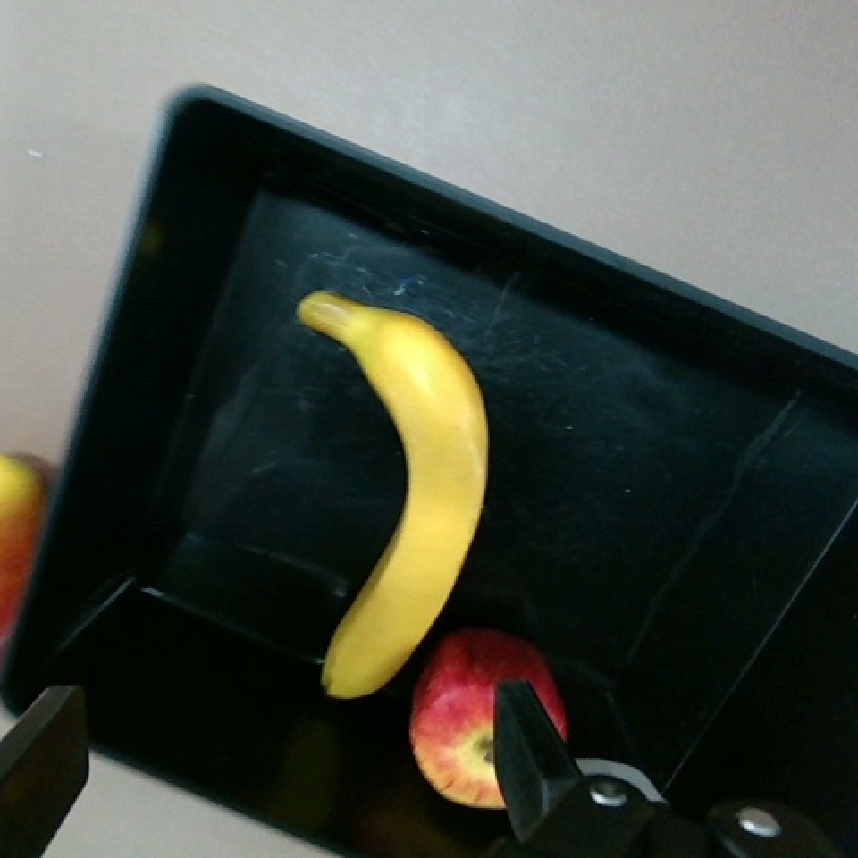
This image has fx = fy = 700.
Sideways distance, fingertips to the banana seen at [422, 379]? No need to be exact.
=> right by 44 millimetres
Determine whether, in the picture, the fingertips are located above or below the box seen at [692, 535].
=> below
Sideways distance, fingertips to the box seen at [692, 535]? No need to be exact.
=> right by 174 millimetres
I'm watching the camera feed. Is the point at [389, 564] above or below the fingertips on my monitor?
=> above
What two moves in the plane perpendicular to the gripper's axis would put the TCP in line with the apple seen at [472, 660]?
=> right by 69 millimetres / down by 47 millimetres
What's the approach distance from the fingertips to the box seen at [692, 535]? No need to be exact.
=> 156 millimetres
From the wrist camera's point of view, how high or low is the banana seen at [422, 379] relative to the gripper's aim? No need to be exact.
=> up by 75 millimetres
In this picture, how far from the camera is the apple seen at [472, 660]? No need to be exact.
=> 301 millimetres
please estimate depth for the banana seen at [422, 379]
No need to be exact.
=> 281 millimetres
